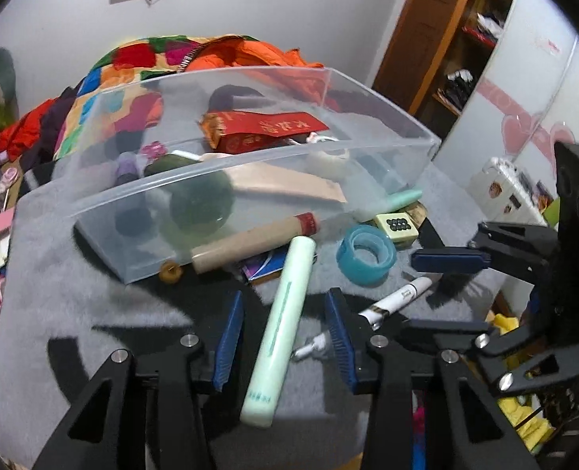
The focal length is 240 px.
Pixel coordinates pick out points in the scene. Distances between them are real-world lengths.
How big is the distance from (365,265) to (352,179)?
56 mm

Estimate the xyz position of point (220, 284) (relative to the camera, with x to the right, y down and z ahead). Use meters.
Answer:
(-0.041, 0.029, 0.137)

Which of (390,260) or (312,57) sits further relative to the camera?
(312,57)

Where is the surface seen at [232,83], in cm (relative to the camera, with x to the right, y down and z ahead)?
(-5.6, -14.9, 20.1)

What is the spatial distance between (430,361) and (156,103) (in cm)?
26.4

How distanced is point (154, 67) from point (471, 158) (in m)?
1.44

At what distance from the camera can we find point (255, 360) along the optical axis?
114 millimetres

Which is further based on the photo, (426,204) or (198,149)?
(426,204)

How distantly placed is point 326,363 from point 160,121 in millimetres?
243

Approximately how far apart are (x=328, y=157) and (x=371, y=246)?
79 mm

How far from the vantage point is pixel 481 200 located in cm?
62.8

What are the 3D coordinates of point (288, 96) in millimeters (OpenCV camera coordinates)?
(0, -158, 244)

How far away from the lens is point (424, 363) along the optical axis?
0.212 ft

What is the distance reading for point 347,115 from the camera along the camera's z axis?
247mm

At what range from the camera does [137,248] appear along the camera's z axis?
0.354 ft

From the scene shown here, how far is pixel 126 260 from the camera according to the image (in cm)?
11.0

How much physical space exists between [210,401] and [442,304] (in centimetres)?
17.1

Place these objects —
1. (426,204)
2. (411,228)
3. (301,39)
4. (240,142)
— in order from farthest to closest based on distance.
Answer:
(301,39)
(426,204)
(240,142)
(411,228)

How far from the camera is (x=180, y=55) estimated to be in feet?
1.86

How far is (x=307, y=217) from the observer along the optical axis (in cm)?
15.5

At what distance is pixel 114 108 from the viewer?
155 millimetres

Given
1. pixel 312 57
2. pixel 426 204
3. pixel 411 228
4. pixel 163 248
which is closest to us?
pixel 163 248

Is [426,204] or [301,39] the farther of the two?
[301,39]
